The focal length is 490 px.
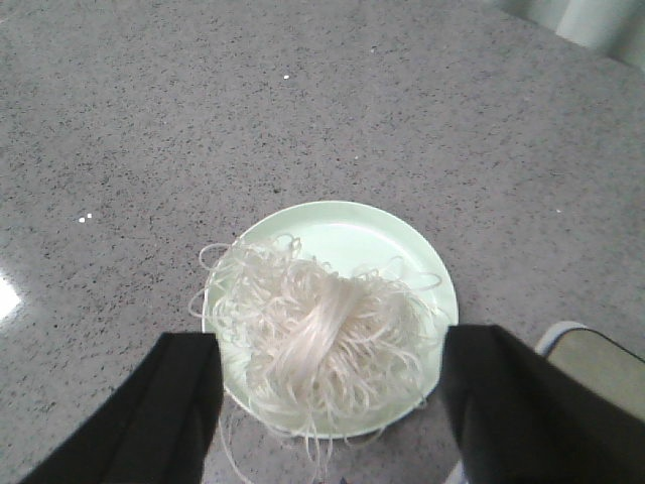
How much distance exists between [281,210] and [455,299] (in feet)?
0.533

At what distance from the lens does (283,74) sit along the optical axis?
1.687ft

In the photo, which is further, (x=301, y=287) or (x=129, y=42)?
(x=129, y=42)

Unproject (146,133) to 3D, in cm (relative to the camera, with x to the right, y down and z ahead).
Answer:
(-16.6, -9.3, 47.9)

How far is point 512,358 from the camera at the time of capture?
3.69 inches

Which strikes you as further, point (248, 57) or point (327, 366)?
point (248, 57)

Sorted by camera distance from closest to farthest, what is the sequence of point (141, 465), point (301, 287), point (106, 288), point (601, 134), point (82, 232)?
point (141, 465) → point (301, 287) → point (106, 288) → point (82, 232) → point (601, 134)

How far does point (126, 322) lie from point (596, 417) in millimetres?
360

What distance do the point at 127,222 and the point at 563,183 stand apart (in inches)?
14.77

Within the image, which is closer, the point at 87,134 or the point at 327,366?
the point at 327,366

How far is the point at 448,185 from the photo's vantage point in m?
0.432

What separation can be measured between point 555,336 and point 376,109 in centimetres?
26.2

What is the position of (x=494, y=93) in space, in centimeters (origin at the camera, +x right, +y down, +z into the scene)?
(17.1, -13.4, 48.7)

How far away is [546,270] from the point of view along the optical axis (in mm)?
386

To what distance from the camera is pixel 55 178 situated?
0.455m

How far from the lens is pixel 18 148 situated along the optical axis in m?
0.476

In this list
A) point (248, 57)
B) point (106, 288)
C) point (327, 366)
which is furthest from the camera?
point (248, 57)

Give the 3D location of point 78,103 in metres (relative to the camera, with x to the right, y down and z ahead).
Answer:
(-0.244, -0.128, 0.505)

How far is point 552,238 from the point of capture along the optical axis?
0.401 m

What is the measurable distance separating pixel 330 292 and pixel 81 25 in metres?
0.472

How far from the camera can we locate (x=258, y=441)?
33.2cm

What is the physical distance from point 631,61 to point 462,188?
0.246m

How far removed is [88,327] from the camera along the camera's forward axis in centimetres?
37.8
